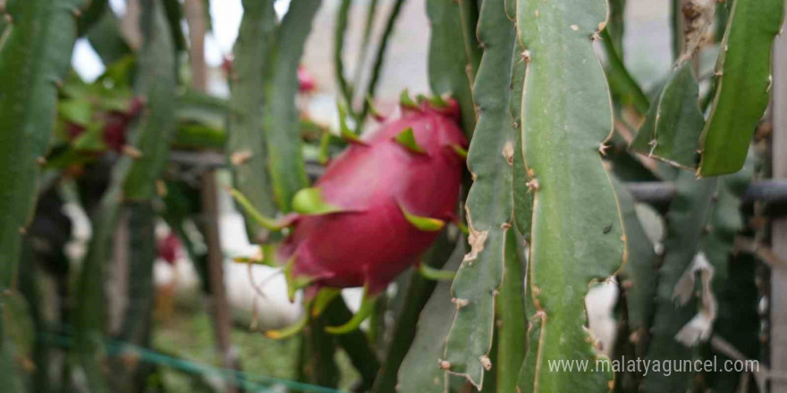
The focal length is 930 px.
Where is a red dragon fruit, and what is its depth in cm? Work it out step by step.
Pixel: (375, 207)
Opposite edges: (267, 334), (457, 105)
Span in pixels = √((457 - 267)² + (334 - 105)²) = 298 px
Physical span ≈ 14.0 cm
Depth = focal length × physical span / span in pixels = 930 × 14.0 / 298 = 43.7 cm
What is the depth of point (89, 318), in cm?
63.0
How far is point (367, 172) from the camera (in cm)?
44.3
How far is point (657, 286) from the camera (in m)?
0.473
